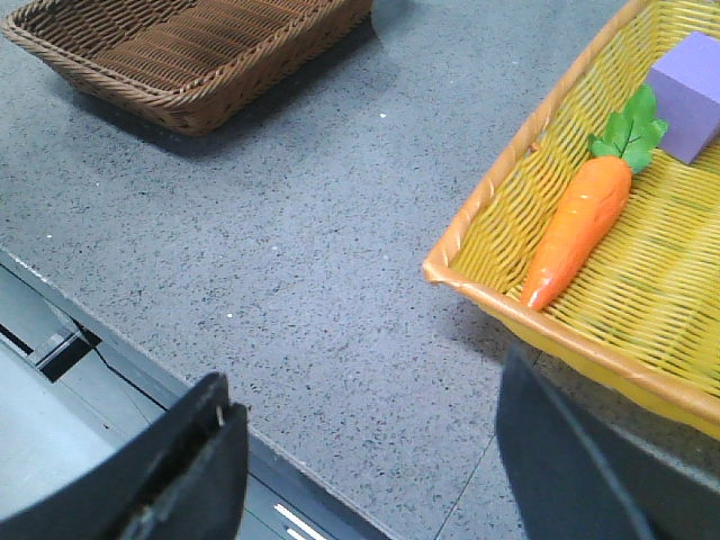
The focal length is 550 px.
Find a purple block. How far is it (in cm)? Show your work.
Location: (687, 79)
Edges: (682, 41), (682, 160)
Apparent span = 160 - 41 = 119 px
Real span ~ 8.7 cm
Depth = focal length * real span / apparent span = 550 * 8.7 / 119 = 40.2 cm
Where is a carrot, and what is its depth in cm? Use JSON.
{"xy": [578, 226], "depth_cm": 35.3}
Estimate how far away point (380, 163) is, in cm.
45.6
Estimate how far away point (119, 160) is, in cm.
46.9
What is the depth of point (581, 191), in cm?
36.8
